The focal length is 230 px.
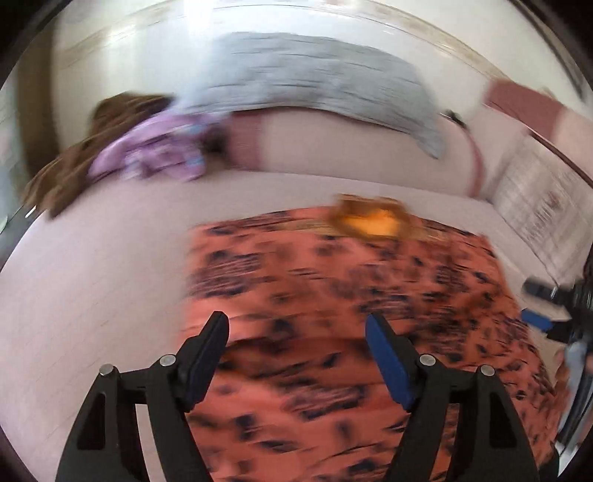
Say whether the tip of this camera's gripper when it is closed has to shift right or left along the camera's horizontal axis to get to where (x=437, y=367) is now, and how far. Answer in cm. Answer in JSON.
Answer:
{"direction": "right", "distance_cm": 5.3}

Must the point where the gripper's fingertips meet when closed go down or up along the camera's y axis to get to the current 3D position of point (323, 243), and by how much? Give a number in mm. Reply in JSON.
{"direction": "up", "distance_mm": 48}

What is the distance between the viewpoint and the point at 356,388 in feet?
0.533

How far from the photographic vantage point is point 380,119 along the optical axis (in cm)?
40.6

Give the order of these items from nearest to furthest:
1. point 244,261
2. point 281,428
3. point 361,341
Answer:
point 281,428, point 361,341, point 244,261

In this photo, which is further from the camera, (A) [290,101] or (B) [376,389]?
(A) [290,101]

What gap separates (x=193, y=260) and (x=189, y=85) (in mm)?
379

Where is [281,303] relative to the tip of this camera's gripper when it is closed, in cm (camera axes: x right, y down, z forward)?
(-1.3, 1.0, 7.8)

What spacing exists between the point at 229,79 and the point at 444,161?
1.836 ft

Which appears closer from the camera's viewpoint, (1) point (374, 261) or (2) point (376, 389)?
(2) point (376, 389)

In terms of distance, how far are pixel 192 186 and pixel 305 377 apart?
0.379 meters

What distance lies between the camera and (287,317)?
19.9 centimetres

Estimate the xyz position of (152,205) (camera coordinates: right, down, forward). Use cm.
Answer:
(-24.8, -8.6, 33.5)

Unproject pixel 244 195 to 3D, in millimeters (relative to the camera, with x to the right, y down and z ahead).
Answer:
(-89, -104, 386)

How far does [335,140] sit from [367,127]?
0.273ft

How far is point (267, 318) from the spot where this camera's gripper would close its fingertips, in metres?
0.069

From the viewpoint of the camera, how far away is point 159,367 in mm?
65

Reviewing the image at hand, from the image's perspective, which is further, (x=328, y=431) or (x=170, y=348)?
(x=170, y=348)

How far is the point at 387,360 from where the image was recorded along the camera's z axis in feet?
0.269

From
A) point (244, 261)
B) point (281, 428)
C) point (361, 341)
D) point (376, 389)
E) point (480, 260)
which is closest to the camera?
point (281, 428)

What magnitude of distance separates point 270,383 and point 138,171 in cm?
44.4

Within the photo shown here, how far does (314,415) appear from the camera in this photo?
0.142 metres

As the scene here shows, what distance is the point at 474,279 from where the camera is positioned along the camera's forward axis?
265 millimetres

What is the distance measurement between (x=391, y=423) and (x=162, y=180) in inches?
20.77

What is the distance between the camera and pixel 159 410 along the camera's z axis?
0.047m

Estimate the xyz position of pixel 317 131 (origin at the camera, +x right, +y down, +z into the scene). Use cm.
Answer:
(4.9, -27.0, 44.6)

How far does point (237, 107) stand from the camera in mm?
376
